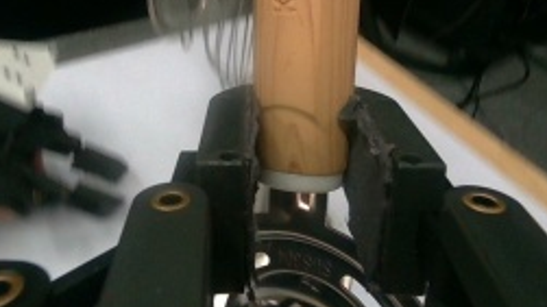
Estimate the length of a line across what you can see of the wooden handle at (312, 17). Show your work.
Actual size ≈ 2.1 cm
Endpoints: (256, 16), (358, 19)
Size in the image = √((358 - 256)² + (19 - 16)²) = 102 px
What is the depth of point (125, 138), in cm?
43.9
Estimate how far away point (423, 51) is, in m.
1.721
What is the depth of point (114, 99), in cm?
47.8
